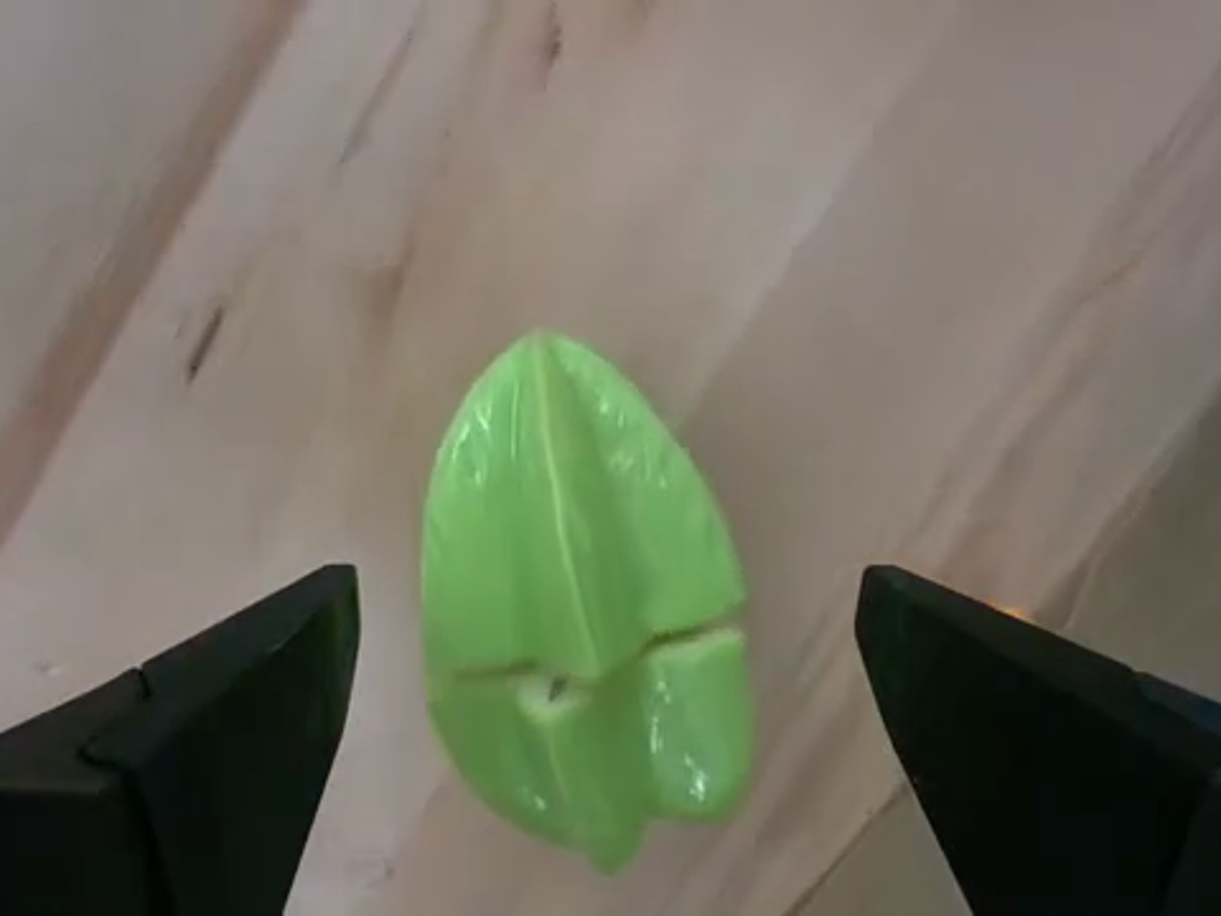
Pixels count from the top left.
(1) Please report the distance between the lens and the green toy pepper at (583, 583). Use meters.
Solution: 0.110 meters
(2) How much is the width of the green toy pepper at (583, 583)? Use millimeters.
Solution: 46 millimeters
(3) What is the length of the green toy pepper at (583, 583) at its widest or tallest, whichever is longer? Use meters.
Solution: 0.076 meters
